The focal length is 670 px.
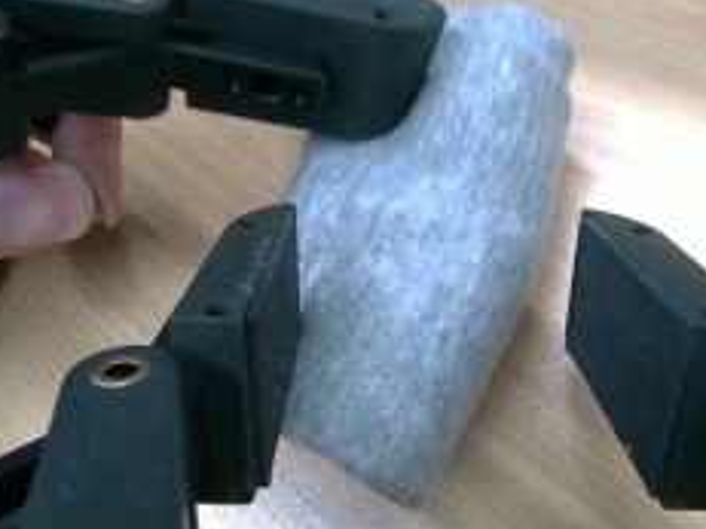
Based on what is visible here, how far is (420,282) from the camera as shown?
0.329 ft

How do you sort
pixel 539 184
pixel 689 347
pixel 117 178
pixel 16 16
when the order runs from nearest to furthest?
pixel 689 347 < pixel 16 16 < pixel 539 184 < pixel 117 178

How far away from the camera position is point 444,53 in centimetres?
11.4

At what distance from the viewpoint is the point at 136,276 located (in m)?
0.158

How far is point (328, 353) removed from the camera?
0.315 ft

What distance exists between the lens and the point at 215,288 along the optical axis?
0.073 meters

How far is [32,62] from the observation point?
0.090m

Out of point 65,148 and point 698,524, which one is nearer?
point 698,524

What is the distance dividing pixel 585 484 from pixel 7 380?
4.97 inches

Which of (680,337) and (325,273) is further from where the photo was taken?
(325,273)

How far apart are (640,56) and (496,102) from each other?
55 millimetres

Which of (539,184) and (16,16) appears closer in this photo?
(16,16)

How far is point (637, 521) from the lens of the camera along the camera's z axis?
3.87 inches

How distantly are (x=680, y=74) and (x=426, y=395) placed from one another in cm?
9.1

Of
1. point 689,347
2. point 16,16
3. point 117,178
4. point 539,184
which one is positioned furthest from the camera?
point 117,178

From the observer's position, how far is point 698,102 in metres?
0.130

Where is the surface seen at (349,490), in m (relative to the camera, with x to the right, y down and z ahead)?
(0.000, 0.039, 0.116)

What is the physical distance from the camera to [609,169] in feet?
0.424

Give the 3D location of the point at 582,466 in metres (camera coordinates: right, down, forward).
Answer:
(0.036, 0.032, 0.105)

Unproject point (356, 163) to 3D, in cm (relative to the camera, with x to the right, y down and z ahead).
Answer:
(0.1, -1.7, 11.2)

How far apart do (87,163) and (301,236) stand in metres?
0.048

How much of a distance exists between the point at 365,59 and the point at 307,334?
0.142 ft

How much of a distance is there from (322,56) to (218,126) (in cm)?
7.8
